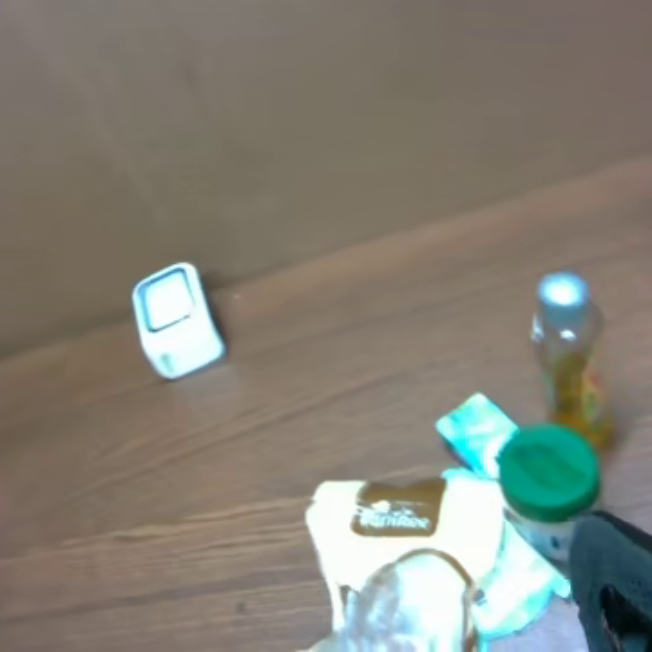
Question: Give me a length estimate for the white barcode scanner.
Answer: 13.9 cm

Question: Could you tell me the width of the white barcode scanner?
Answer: 9.4 cm

